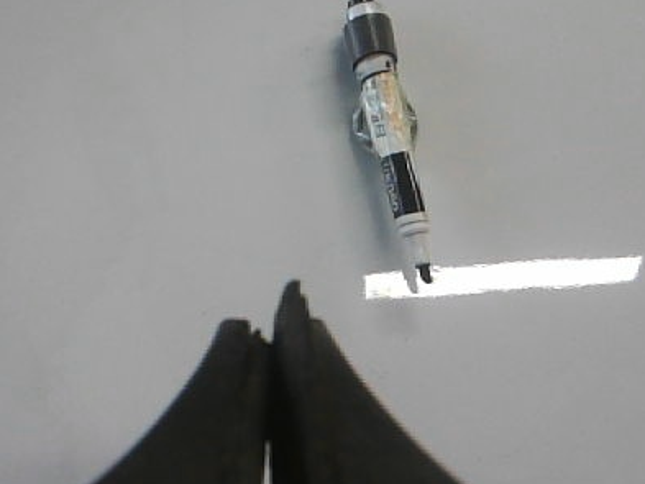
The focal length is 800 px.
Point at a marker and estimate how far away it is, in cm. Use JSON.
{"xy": [384, 118], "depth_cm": 36.1}
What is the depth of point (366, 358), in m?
0.36
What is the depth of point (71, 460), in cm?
36.4
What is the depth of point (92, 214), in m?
0.39
